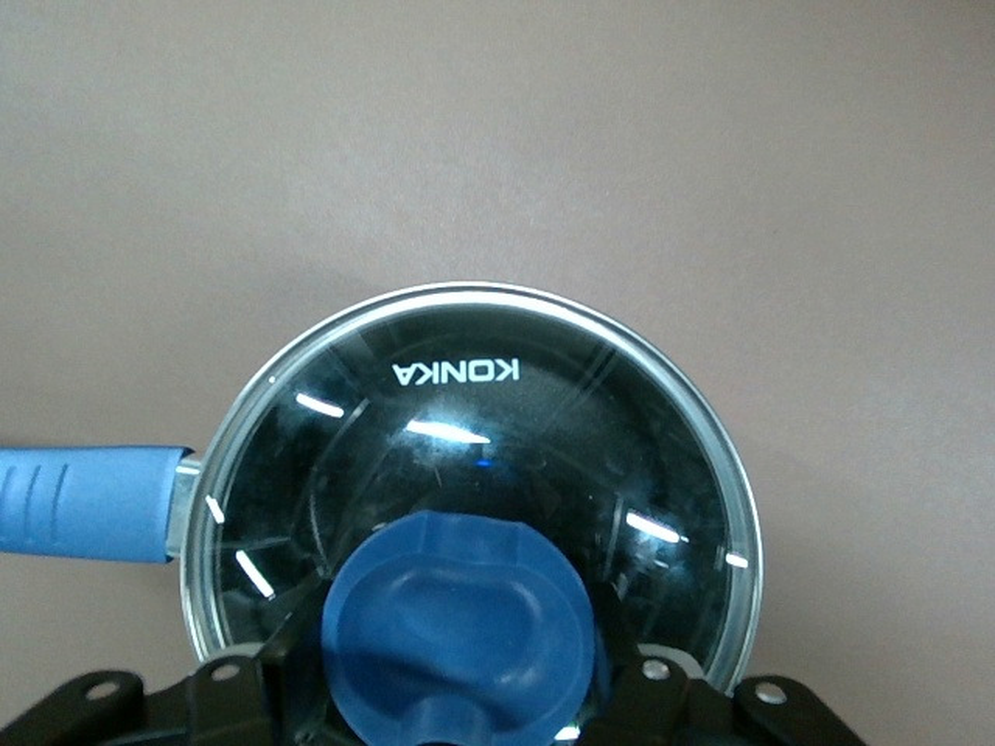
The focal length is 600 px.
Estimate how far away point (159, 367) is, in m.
0.268
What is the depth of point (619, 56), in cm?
25.9
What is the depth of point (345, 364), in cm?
17.7
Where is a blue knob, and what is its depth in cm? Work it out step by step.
Location: (462, 614)
Edge pixels: (321, 628), (596, 628)
Span in the image = 596 − 321 = 275 px
Actual span ≈ 6.1 cm
Distance = focal length × actual span ÷ span in the image = 600 × 6.1 ÷ 275 = 13.3 cm
